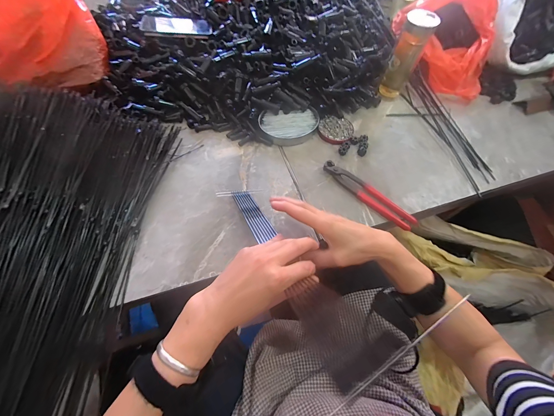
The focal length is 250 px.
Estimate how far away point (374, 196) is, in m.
0.486
